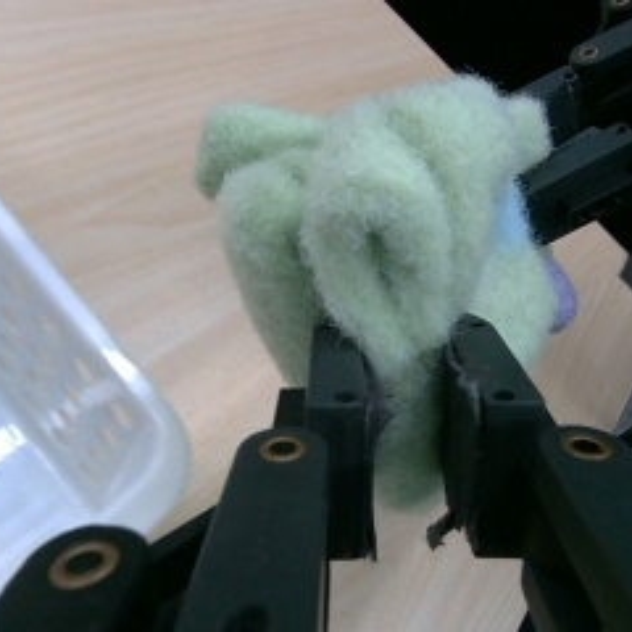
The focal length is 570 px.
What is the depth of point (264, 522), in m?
0.057
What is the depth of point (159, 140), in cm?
29.7
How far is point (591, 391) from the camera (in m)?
0.351
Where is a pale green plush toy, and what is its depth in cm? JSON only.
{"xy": [377, 238], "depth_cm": 8.6}
